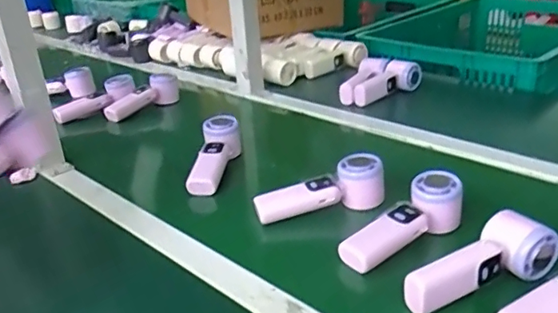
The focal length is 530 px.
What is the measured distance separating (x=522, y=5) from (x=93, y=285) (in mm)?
1644

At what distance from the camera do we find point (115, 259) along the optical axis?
0.724 meters

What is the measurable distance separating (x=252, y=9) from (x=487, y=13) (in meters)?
0.998

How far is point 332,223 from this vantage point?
700 millimetres

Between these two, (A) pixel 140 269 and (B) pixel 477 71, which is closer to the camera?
(A) pixel 140 269

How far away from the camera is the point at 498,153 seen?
808 millimetres

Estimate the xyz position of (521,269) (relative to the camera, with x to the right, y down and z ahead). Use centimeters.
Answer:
(23.9, 11.2, 52.6)

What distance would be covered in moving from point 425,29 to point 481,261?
1162mm

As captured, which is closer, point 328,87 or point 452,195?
point 452,195

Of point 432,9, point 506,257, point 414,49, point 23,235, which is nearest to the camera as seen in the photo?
point 506,257

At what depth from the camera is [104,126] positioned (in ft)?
3.567

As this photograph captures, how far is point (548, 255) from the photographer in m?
0.540

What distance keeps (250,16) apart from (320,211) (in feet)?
1.713

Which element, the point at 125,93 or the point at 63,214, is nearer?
the point at 63,214

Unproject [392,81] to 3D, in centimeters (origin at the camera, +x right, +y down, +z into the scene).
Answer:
(22.3, -14.8, 105.2)

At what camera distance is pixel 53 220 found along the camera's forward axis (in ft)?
2.373

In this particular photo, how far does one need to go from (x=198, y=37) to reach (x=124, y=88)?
422mm

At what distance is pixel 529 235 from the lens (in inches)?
20.49

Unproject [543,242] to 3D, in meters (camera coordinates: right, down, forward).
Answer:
(0.260, 0.084, 0.524)

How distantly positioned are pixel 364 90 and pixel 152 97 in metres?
0.424

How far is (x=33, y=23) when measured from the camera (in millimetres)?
1931

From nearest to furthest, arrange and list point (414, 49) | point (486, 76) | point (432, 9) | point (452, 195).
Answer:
point (452, 195), point (486, 76), point (414, 49), point (432, 9)

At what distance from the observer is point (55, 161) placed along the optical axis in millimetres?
832
